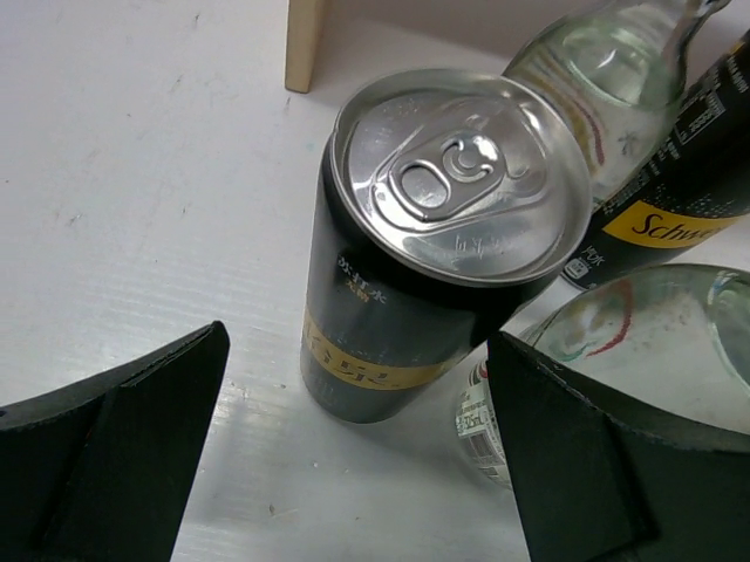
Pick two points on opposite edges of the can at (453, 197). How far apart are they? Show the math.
Actual span ~ 8.4 cm
Endpoints: (435, 378), (466, 72)
Apparent span = sqrt((466 - 435)**2 + (378 - 72)**2) = 308 px
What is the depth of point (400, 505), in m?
0.197
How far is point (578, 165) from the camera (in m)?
0.096
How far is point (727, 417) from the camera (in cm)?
10.2
